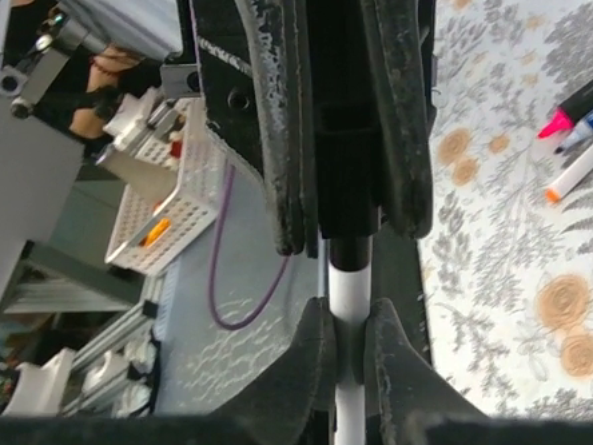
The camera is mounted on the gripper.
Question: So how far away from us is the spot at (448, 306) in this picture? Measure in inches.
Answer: 18.0 in or so.

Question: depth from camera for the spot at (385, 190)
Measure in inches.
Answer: Somewhere near 4.0 in.

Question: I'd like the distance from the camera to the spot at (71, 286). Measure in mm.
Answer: It's roughly 2529 mm from the lens.

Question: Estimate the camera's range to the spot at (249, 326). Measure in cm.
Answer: Its depth is about 68.4 cm.

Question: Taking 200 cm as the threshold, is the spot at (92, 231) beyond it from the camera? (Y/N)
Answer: Y

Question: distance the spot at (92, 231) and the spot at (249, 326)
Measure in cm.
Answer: Best guess: 218.4 cm.

